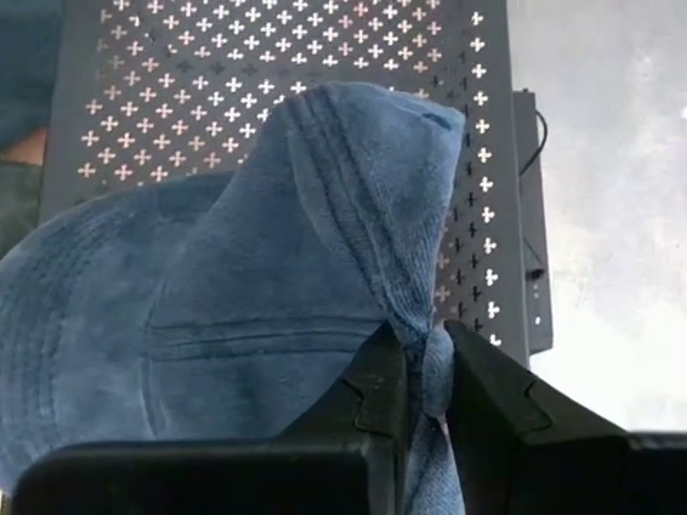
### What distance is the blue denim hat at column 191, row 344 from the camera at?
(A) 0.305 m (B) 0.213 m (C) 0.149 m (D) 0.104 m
(C) 0.149 m

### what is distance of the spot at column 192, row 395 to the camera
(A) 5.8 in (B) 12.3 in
(A) 5.8 in

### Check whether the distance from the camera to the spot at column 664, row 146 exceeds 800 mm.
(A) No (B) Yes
(B) Yes

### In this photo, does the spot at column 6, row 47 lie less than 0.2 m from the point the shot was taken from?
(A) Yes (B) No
(B) No

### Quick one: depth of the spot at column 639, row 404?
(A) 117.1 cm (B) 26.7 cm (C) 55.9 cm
(A) 117.1 cm

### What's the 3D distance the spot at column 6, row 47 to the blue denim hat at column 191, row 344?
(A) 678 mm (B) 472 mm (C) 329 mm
(C) 329 mm

